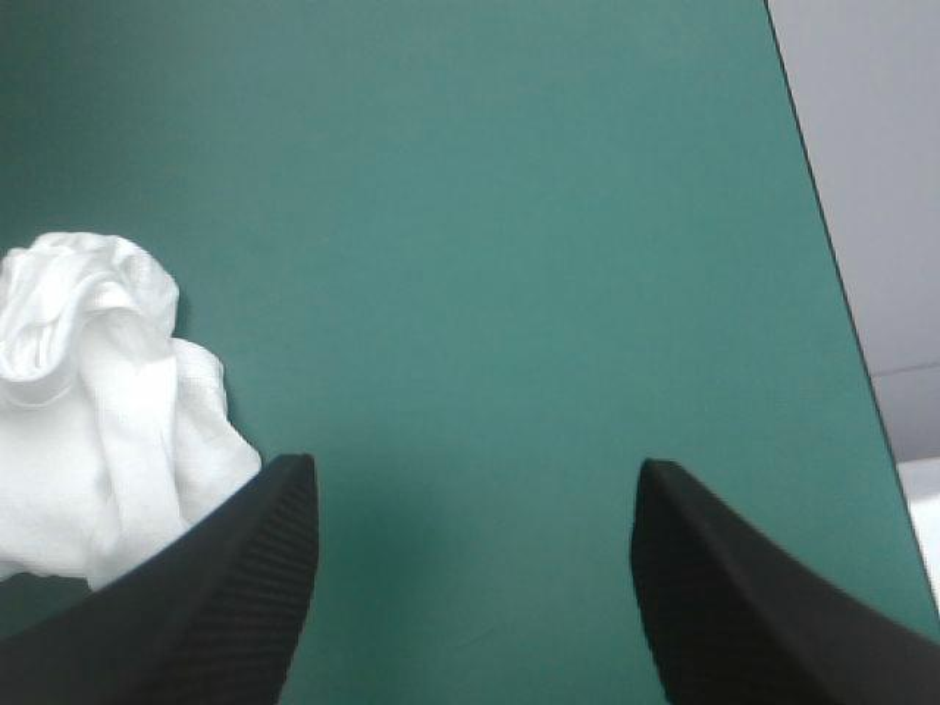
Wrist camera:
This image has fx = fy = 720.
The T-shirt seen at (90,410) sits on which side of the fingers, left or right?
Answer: left
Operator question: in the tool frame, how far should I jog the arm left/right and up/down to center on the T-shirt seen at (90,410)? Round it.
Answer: left 16 cm / down 7 cm
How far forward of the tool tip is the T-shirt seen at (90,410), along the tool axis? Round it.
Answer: 17 cm
